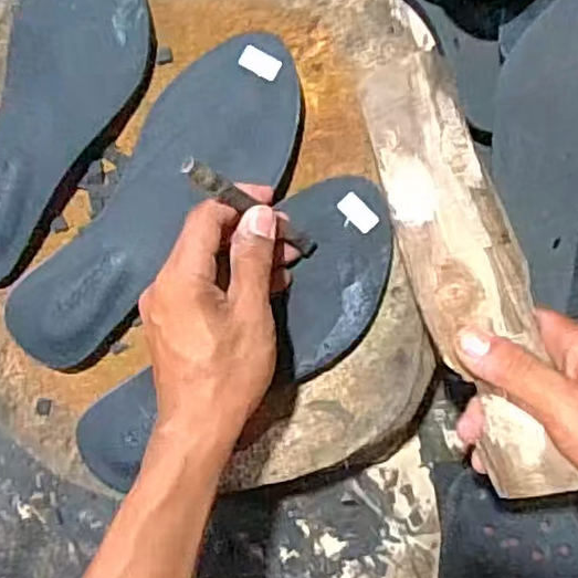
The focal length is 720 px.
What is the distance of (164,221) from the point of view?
44.9cm

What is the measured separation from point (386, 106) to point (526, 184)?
0.426 feet

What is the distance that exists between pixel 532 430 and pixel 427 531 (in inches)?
7.15

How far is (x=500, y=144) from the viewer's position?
0.486 meters

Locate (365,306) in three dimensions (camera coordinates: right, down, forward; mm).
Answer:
(46, 11, 448)

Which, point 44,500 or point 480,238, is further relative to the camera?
point 44,500

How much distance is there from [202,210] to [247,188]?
0.029 meters

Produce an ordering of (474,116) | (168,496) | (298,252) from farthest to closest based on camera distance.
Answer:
(474,116)
(298,252)
(168,496)

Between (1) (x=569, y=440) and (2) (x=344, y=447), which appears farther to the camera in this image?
(2) (x=344, y=447)

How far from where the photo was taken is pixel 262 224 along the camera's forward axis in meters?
0.400

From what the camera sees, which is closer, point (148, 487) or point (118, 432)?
point (148, 487)

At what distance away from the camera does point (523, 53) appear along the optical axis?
1.531 feet

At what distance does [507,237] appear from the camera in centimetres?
39.4

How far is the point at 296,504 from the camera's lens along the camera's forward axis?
0.529m

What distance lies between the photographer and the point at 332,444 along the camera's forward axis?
0.451 metres

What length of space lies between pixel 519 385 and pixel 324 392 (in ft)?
0.447

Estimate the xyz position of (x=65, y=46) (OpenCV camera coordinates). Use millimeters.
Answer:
(-142, -152, 452)

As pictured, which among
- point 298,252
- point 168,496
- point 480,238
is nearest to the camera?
point 168,496

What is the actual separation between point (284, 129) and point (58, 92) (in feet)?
0.483

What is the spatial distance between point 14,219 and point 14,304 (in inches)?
2.15

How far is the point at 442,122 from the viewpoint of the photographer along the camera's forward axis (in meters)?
0.401

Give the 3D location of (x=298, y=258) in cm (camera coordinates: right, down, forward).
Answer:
(0.5, -1.9, 44.6)

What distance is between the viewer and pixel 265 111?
44.6 cm
